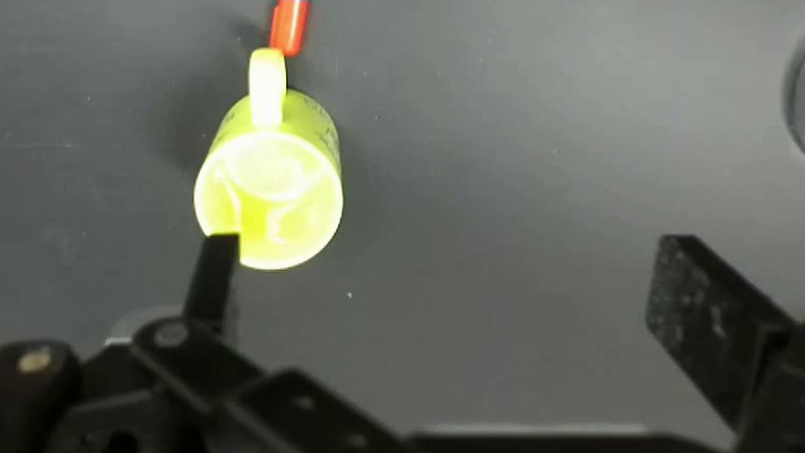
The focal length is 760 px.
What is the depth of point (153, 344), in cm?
11.2
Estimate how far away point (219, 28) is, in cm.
50.1
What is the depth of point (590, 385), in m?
0.60
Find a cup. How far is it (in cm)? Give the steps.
Position in the image: (269, 174)
Endpoints: (214, 136), (341, 194)
Span in pixels = sqrt((341 - 214)**2 + (194 - 136)**2) = 140 px
Real span ~ 8.1 cm
Depth = focal length * real span / span in pixels = 760 * 8.1 / 140 = 44.0 cm
